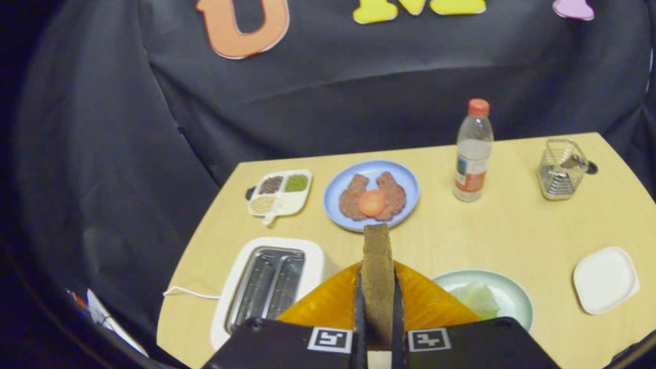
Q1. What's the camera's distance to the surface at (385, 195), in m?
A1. 0.505 metres

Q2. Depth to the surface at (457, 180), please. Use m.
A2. 0.432 metres

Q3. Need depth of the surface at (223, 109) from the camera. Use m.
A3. 0.752 metres

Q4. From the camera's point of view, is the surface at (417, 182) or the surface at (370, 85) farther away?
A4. the surface at (370, 85)

